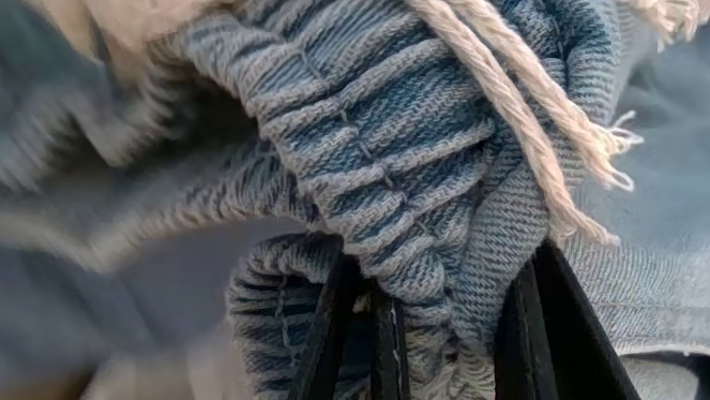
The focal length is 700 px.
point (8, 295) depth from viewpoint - 27.6 centimeters.
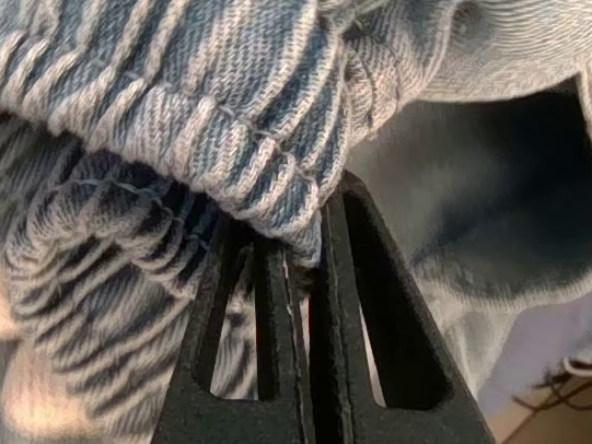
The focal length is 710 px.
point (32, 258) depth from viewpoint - 12.0 centimeters.
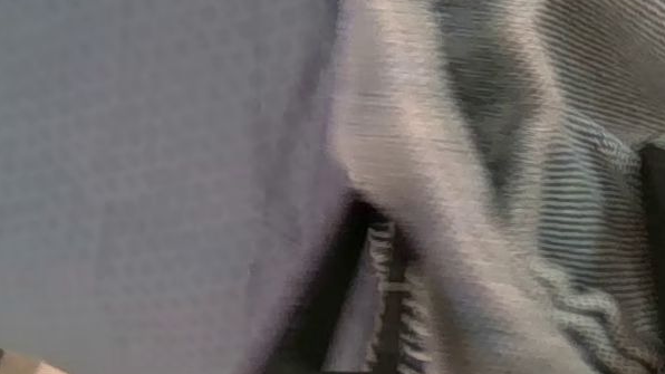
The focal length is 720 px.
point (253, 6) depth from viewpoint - 20.8 centimeters.
